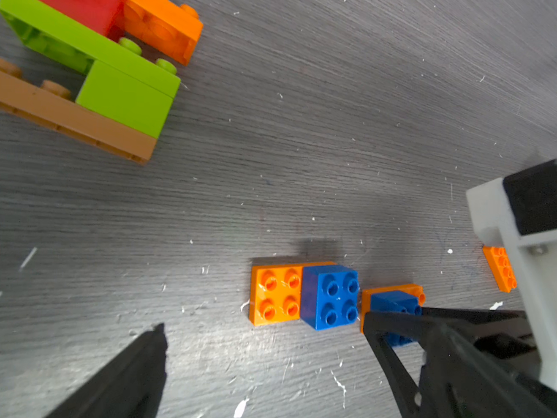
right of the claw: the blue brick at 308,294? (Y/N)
Y
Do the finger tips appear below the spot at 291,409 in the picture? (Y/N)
N.
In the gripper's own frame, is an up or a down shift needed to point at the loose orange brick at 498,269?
You'd move down.
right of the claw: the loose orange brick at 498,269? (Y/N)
Y
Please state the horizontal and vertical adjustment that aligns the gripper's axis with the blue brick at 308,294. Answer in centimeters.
It's 1.1 cm to the right and 4.8 cm down in the gripper's frame.
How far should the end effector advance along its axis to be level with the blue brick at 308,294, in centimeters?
6.9 cm in the pointing direction.
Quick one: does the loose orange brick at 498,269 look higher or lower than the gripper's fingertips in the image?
In the image, the loose orange brick at 498,269 appears higher than the gripper's fingertips.
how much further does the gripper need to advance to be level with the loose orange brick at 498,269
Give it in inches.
Estimated 7.2 in.
